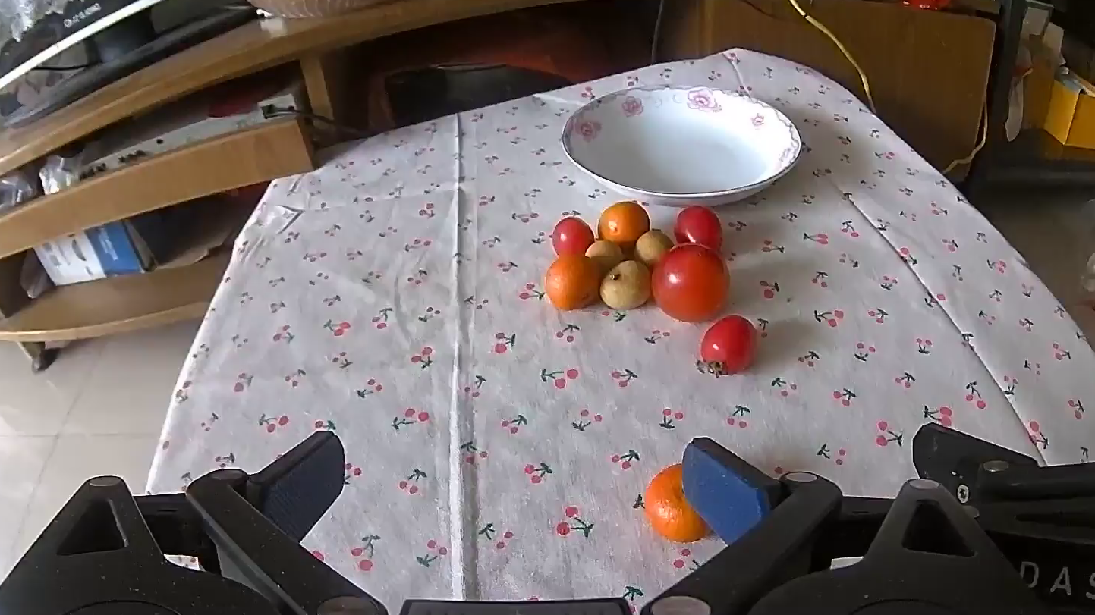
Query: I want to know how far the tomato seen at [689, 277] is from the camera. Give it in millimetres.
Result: 288 millimetres
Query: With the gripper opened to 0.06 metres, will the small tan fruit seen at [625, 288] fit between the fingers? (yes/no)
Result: Yes
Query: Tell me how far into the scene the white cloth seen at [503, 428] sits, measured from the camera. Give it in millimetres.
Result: 274 millimetres
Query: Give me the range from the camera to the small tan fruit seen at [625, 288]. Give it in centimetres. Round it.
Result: 31 centimetres
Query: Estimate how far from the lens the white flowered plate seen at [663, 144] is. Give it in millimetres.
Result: 442 millimetres
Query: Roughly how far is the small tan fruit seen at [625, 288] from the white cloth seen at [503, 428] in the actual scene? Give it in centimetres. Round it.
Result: 10 centimetres
